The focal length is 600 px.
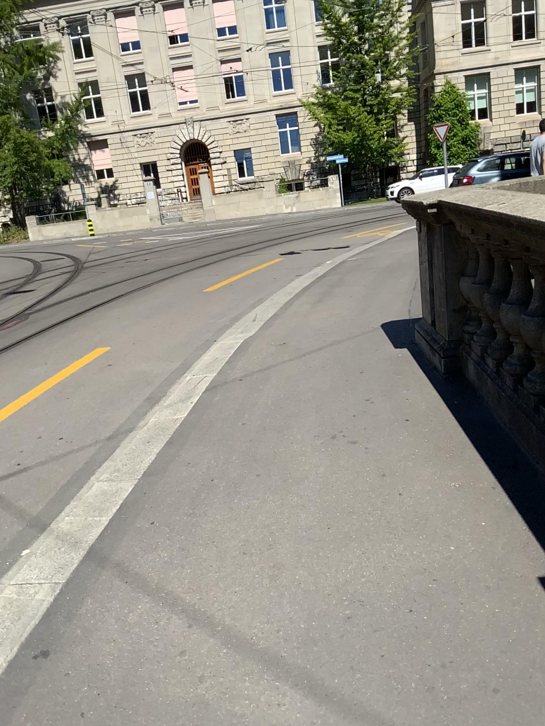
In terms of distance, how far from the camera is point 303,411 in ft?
11.5

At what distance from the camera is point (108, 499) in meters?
2.83

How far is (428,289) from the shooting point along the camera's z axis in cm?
387

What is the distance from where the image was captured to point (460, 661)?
1.65 metres

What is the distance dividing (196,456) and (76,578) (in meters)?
0.97

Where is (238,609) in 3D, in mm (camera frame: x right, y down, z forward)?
(-115, 818, 1987)

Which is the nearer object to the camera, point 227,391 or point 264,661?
point 264,661

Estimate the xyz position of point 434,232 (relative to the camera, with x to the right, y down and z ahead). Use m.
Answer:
(0.96, -0.76, 3.60)

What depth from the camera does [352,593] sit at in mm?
1981

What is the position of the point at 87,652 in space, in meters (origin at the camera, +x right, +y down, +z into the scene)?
(-0.59, 0.92, 1.91)

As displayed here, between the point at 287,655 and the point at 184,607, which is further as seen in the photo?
the point at 184,607

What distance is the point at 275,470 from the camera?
9.43 feet

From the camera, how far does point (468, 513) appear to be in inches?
90.9

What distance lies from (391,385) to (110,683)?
244cm

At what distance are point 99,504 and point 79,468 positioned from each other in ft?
2.45

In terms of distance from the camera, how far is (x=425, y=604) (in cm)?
188

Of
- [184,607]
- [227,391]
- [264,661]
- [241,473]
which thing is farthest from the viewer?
[227,391]

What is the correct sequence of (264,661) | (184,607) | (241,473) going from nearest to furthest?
(264,661)
(184,607)
(241,473)

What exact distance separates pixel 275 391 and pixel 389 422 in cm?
88

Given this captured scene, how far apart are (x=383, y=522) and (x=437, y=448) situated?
694mm

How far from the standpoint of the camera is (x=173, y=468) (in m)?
3.04

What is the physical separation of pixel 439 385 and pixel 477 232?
1068 millimetres
